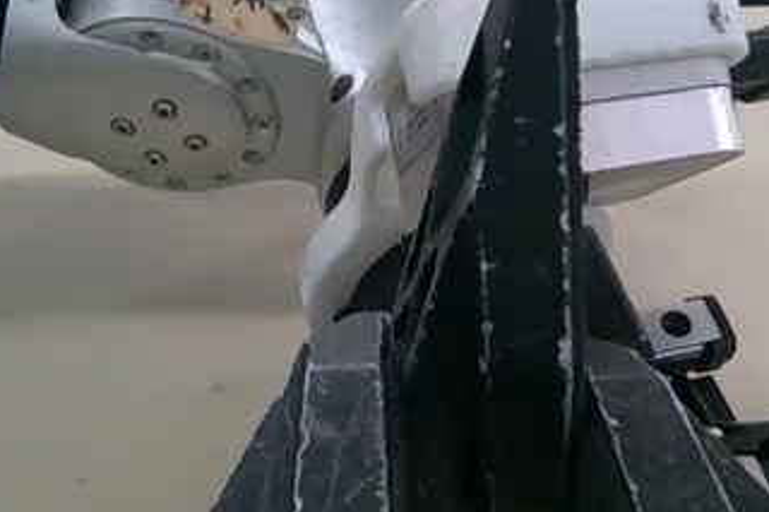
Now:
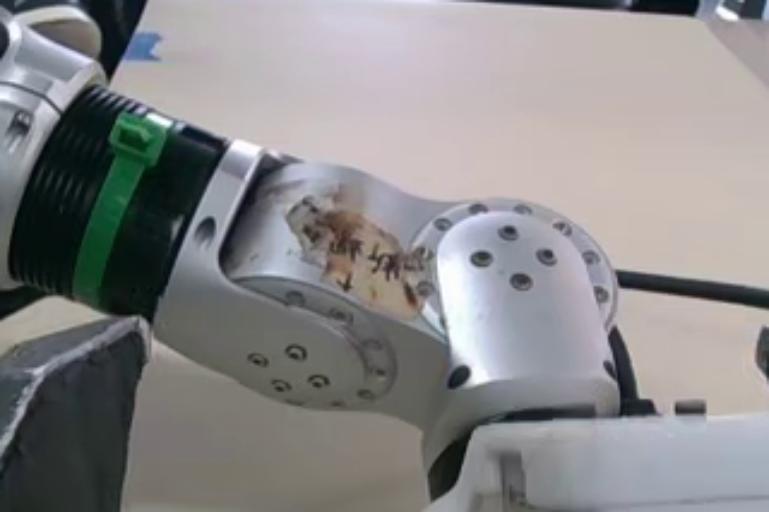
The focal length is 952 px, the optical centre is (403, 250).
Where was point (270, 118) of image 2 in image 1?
out of view
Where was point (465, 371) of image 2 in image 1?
[346, 79]
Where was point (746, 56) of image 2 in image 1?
out of view
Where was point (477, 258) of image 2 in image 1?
out of view
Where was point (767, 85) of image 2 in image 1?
out of view
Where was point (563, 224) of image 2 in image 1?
out of view
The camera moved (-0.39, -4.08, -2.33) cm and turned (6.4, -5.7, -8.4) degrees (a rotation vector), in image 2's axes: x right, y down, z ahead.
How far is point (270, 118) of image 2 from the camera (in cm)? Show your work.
Match in image 1: out of view, so can't triangulate
Depth by eye ~ 48.5 cm
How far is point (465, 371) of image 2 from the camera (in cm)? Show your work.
Match in image 1: (346, 79)
Lens distortion: small
Corrected for the turn = (346, 79) rotated by (-6.4, 5.7, 8.4) degrees = (458, 187)
Disparity in y = 187 - 371 = -184 px
Pixels from centre = 187 - 250 = -63 px
Depth = (focal length * move down - pixels from centre * move ahead) / disparity = (952 * (-4.08) - (-63) * (-2.33)) / (-184) = (-3884.16 - 146.79) / (-184) = -4030.95 / (-184) = 21.9 cm
